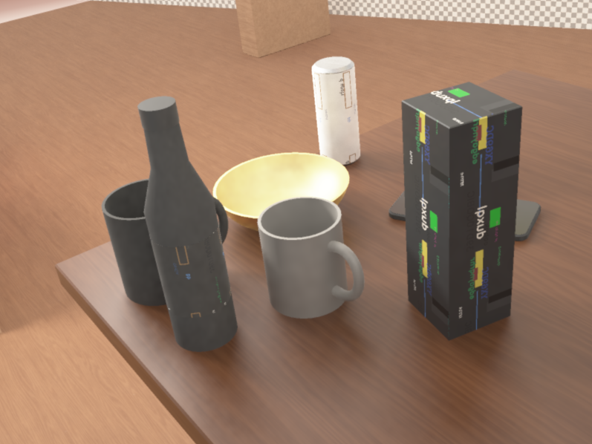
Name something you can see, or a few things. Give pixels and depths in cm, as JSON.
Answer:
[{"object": "mug", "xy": [308, 260], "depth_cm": 65.5}, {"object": "bottle", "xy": [185, 235], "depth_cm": 59.9}, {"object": "bowl", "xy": [278, 183], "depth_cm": 89.9}, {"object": "can", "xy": [336, 109], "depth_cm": 90.6}]

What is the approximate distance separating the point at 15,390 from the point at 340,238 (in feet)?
4.164

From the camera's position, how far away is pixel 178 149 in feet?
1.904

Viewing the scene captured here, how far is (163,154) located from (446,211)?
23.0cm

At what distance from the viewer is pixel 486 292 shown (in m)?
0.631

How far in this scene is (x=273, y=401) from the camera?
60.0 cm

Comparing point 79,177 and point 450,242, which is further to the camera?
point 79,177

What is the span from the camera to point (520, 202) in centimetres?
81.1

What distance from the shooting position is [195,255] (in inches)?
24.05

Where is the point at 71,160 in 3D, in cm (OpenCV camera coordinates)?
(-85.0, -23.2, 274.4)

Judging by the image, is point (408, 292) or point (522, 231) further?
point (522, 231)

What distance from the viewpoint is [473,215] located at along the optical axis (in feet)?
1.915

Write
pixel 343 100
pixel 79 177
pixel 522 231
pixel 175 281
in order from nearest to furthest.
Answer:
1. pixel 175 281
2. pixel 522 231
3. pixel 343 100
4. pixel 79 177

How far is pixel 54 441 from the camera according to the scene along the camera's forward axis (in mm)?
1520

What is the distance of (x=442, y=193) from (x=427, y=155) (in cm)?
3.3

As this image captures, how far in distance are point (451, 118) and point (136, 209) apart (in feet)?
1.186

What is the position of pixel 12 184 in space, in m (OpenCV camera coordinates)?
(-1.024, -0.136, 2.620)

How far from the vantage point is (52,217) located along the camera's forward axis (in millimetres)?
2374
